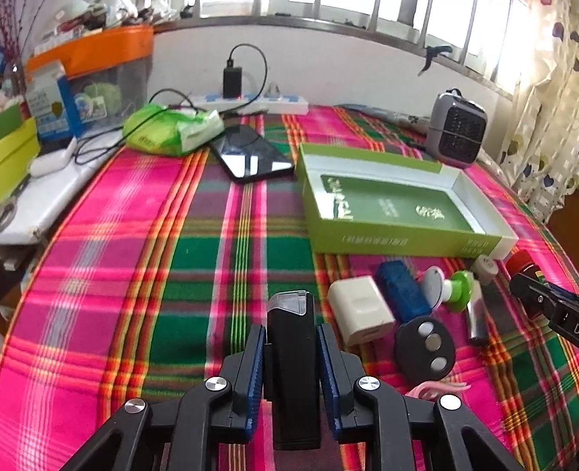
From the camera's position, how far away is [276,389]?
8.8cm

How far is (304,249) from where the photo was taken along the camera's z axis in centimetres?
21.6

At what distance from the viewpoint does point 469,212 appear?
30.2 cm

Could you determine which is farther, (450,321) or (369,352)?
(450,321)

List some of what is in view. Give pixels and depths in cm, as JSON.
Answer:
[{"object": "white charger", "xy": [358, 310], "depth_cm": 15.4}, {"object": "black key fob", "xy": [424, 350], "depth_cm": 14.1}, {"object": "black lighter", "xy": [292, 359], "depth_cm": 9.3}, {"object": "blue block", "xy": [403, 290], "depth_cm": 17.6}, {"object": "green wipes pack", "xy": [171, 129], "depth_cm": 29.9}, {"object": "power strip", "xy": [285, 105], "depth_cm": 48.5}]

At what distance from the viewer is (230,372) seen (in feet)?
0.265

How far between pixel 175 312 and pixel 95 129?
49.6cm

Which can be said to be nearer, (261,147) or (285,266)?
(285,266)

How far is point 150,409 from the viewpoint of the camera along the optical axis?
0.059 metres

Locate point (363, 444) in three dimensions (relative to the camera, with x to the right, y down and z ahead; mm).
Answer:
(41, 111, 109)

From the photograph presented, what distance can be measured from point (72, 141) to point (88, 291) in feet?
1.124

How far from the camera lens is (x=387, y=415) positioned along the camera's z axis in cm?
5.7

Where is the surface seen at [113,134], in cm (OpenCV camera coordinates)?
(-32.2, -19.6, 39.7)

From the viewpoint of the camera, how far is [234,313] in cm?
16.7

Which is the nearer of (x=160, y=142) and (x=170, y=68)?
(x=160, y=142)

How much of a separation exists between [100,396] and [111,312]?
6.1 cm

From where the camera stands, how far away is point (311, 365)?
9.2 centimetres

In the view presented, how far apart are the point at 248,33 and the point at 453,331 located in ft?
2.153
